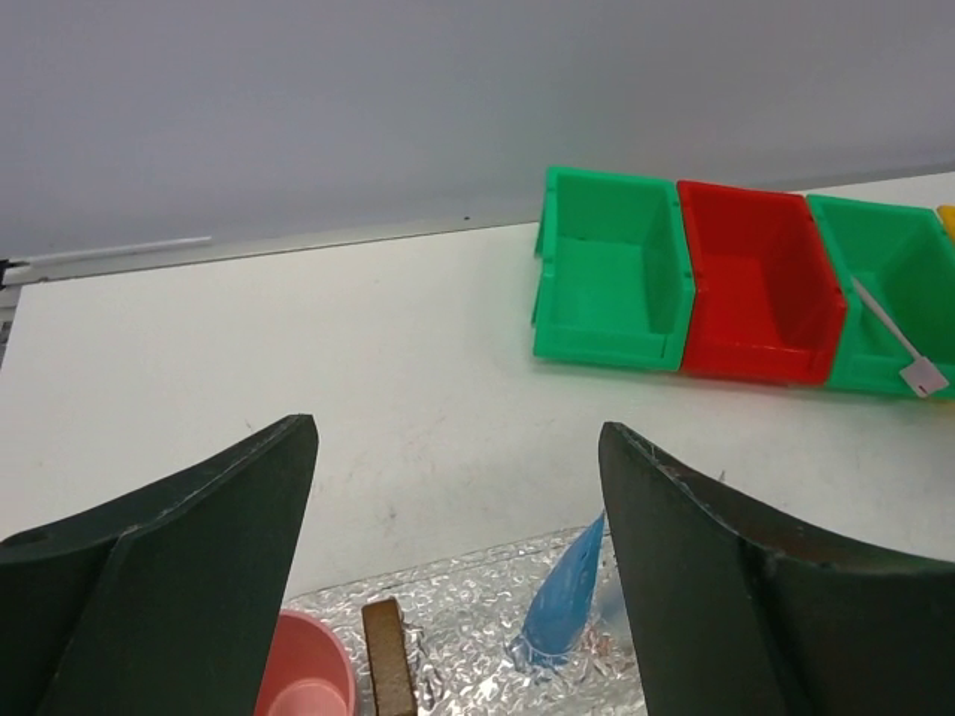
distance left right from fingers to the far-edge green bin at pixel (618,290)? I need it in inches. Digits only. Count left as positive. -5.4
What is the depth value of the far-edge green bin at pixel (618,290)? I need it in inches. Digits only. 21.9
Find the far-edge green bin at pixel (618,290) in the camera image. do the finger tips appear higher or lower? lower
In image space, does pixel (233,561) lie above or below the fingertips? below
